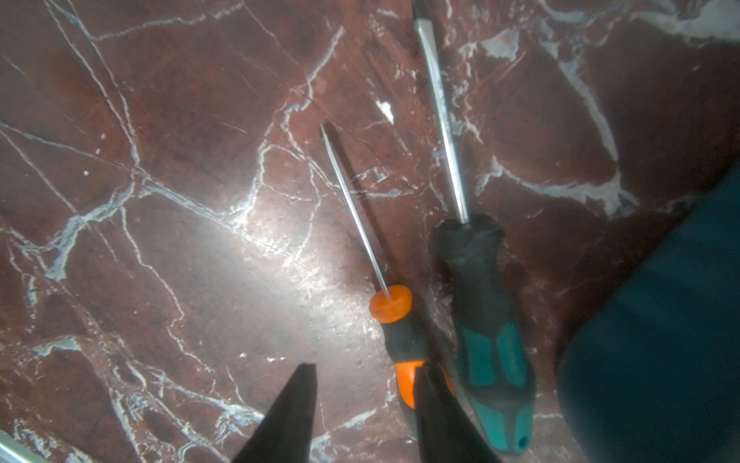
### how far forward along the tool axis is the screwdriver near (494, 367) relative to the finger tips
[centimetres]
Approximately 0.5 cm.

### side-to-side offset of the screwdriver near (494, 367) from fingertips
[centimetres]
Right 5.0 cm.

